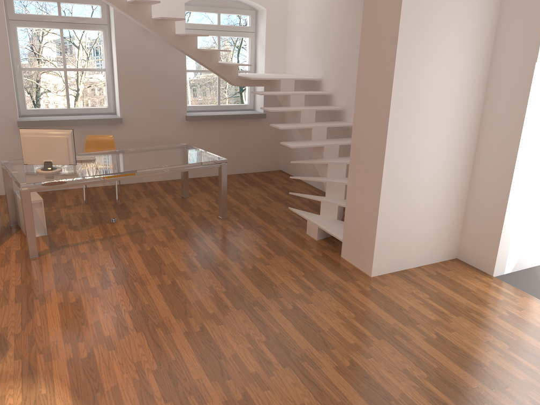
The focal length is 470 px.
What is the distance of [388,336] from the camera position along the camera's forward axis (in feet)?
11.7

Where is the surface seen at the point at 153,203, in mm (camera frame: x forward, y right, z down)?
(6354, -1562, 7)

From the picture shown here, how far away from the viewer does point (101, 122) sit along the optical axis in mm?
6678

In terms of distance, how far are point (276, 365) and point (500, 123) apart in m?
2.98

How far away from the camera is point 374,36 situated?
407cm

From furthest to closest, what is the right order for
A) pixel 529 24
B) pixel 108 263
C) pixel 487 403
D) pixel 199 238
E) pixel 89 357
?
pixel 199 238
pixel 108 263
pixel 529 24
pixel 89 357
pixel 487 403

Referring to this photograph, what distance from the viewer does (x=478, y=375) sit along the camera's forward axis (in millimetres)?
3166

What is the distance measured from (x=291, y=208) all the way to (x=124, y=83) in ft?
10.1

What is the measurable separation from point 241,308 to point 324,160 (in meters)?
2.50

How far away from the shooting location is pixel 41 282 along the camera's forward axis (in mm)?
4176

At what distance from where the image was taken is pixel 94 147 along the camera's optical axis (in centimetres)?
637

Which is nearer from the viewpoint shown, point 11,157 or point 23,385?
point 23,385

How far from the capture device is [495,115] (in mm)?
4379

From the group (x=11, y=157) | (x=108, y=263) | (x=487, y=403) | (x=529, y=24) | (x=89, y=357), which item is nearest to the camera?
(x=487, y=403)

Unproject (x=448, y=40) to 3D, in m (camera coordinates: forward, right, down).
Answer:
(4.07, 1.53, -1.39)

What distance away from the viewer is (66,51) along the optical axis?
26.7 ft

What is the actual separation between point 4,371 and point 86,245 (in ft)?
6.62

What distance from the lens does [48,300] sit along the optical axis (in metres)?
3.88

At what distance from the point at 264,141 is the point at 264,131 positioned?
172 mm

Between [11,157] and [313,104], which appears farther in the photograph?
[313,104]

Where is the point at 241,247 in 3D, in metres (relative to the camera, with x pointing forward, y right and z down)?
(5.05, -0.30, 0.48)

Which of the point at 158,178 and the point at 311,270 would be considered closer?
the point at 311,270

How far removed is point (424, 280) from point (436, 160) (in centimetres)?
113
